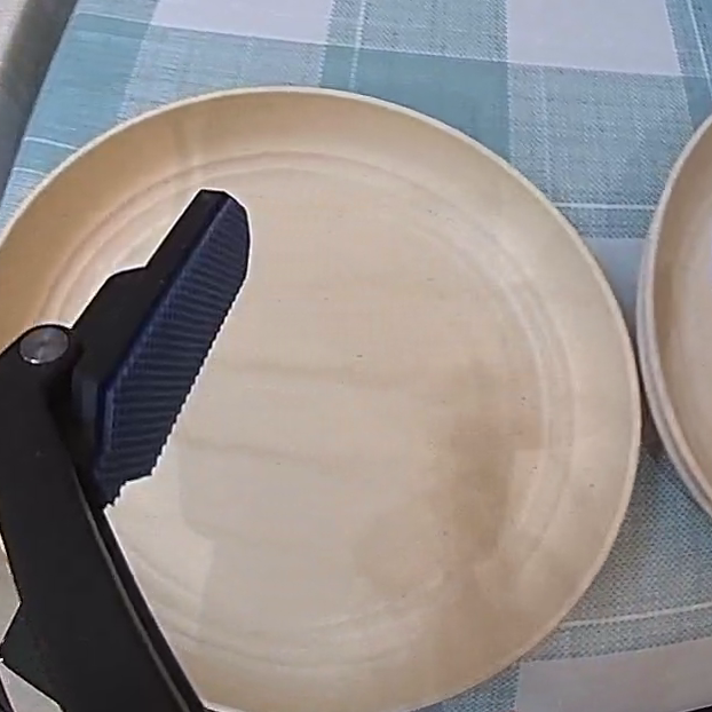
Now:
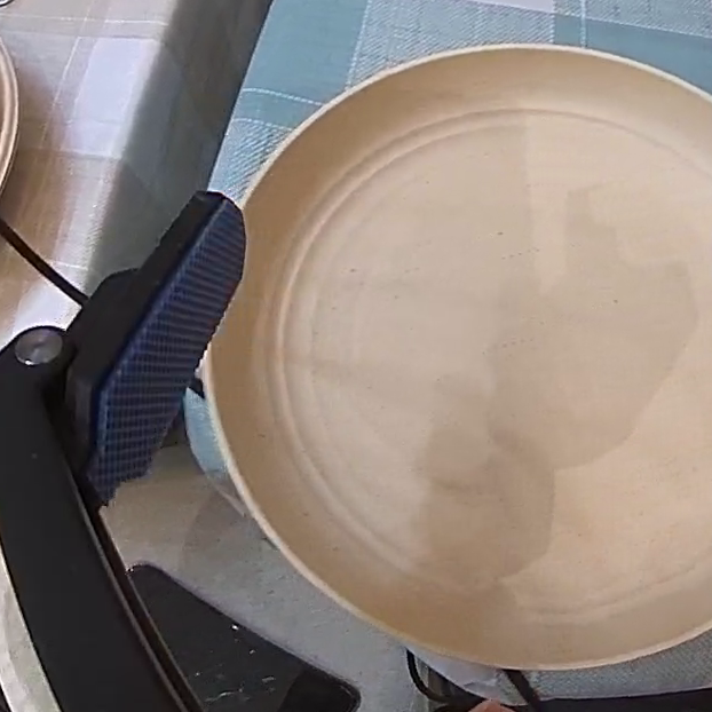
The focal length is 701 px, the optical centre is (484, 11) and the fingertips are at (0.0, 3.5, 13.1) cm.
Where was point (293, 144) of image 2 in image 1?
[37, 200]
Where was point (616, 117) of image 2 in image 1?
[369, 158]
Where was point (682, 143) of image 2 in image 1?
[439, 183]
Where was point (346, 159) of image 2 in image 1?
[95, 210]
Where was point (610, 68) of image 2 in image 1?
[359, 108]
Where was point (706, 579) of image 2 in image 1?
[494, 622]
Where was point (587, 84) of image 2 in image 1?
[337, 125]
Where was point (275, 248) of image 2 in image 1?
[28, 300]
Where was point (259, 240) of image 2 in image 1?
[11, 292]
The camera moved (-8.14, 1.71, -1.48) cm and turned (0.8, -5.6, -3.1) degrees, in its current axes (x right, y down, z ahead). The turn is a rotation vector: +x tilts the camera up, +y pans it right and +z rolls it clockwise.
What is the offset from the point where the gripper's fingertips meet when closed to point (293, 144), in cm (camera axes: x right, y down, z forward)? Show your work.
Match in image 1: (37, 200)
Lens distortion: too large to triangulate
Depth ≈ 25.1 cm
Right of the camera ≈ -7.1 cm
Down from the camera ≈ 5.0 cm
From the fingertips = (right, down, depth) - fingertips = (-7.1, 5.0, 25.1) - (0.0, 3.5, 13.1) = (-7.1, 1.5, 12.0) cm
If I closed now, would that point be between the fingertips? no
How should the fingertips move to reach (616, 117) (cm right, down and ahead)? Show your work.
Match in image 1: (369, 158)
Lens distortion: small
Corrected for the turn = (369, 158) rotated by (-0.8, 5.6, 3.1) degrees = (430, 162)
Parallax in x = 430 - 616 = -186 px
Pixels from centre = 430 - 484 = -54 px
Depth = (focal length · move right - pixels from centre · move ahead) / parallax = (701 · (-8.14) - (-54) · (-1.48)) / (-186) = (-5706.14 - 79.92) / (-186) = -5786.06 / (-186) = 31.1 cm
Right of the camera ≈ 6.0 cm
Down from the camera ≈ 4.8 cm
From the fingertips = (right, down, depth) - fingertips = (6.0, 4.8, 31.1) - (0.0, 3.5, 13.1) = (6.0, 1.3, 18.0) cm
If I closed now, would that point be between the fingertips? no
